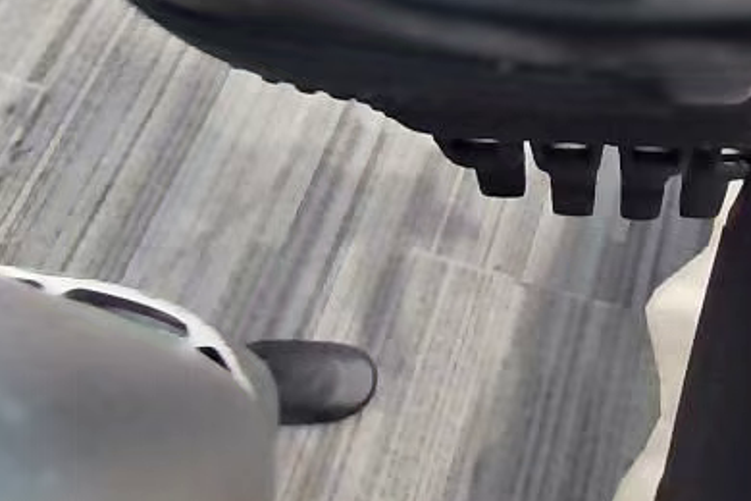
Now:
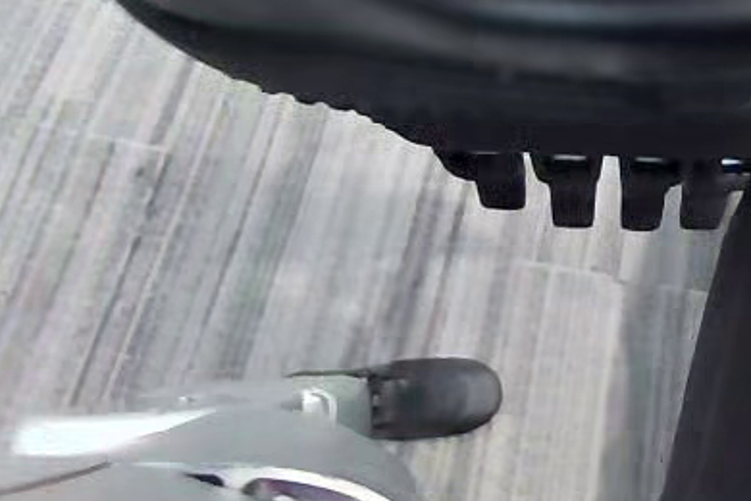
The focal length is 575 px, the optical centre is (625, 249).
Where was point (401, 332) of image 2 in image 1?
[275, 311]
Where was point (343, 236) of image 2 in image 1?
[225, 202]
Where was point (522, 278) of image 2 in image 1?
[417, 269]
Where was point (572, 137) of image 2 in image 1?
on the gripper
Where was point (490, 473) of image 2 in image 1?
[351, 470]
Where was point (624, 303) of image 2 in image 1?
[523, 306]
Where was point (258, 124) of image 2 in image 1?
[151, 74]
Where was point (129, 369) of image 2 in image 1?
out of view
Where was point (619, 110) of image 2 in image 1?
on the gripper
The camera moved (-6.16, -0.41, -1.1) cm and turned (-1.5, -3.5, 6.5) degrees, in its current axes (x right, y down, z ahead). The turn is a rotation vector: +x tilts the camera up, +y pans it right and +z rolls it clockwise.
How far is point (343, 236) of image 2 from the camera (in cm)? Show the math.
Same point in image 1: (225, 202)
Lens distortion: small
Corrected for the turn = (225, 202) rotated by (1.5, 3.5, -6.5) degrees = (271, 231)
Shift in x = 271 − 343 = -72 px
Pixels from centre = 271 − 625 = -354 px
Depth = (focal length × move right − pixels from centre × move ahead) / shift = (575 × (-6.16) − (-354) × (-1.1)) / (-72) = (-3542 − 389.4) / (-72) = -3931.4 / (-72) = 54.6 cm
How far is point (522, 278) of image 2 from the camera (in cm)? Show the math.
Same point in image 1: (417, 269)
Lens distortion: small
Corrected for the turn = (417, 269) rotated by (1.5, 3.5, -6.5) degrees = (459, 275)
Shift in x = 459 − 522 = -63 px
Pixels from centre = 459 − 625 = -166 px
Depth = (focal length × move right − pixels from centre × move ahead) / shift = (575 × (-6.16) − (-166) × (-1.1)) / (-63) = (-3542 − 182.6) / (-63) = -3724.6 / (-63) = 59.1 cm
